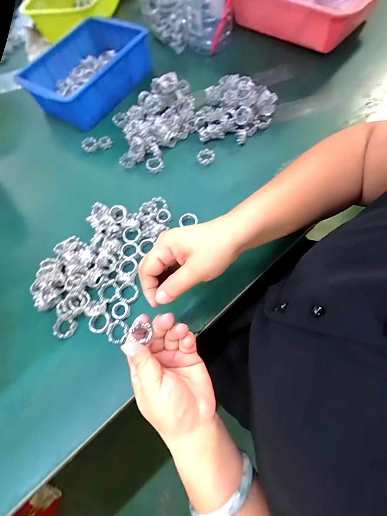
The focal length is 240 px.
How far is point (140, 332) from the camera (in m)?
0.241
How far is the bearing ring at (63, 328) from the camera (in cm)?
32.7
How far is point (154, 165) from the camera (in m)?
0.421
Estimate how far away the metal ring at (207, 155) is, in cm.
41.9
